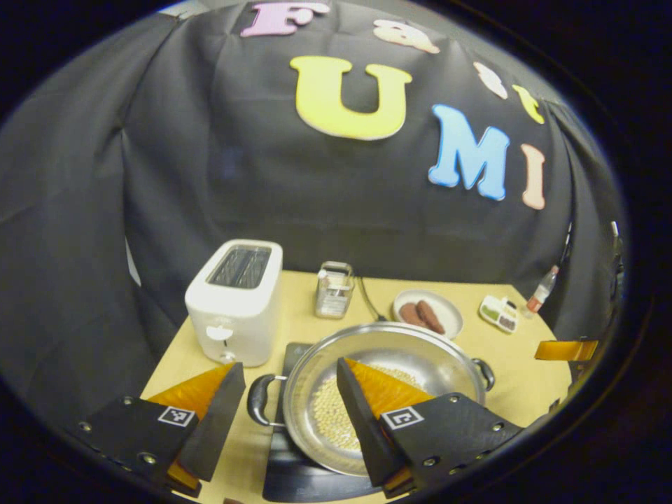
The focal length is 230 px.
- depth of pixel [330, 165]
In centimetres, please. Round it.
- about 57 centimetres
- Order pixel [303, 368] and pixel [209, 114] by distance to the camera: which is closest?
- pixel [303, 368]
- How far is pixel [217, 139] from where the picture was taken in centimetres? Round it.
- about 48 centimetres
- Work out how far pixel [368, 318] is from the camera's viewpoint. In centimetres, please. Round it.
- about 54 centimetres
